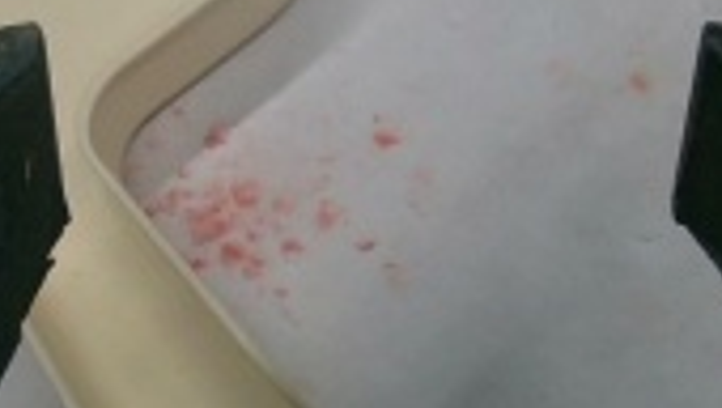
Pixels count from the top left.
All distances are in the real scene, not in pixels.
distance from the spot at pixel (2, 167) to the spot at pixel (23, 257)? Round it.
Approximately 1 centimetre
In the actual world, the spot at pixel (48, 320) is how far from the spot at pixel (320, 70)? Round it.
Approximately 7 centimetres
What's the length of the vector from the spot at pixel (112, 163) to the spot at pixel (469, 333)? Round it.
Approximately 7 centimetres
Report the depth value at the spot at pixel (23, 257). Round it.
Approximately 10 centimetres
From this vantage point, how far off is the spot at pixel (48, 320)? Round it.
Approximately 16 centimetres
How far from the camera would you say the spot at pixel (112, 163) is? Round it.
Approximately 17 centimetres
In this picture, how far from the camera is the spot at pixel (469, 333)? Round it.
Approximately 15 centimetres
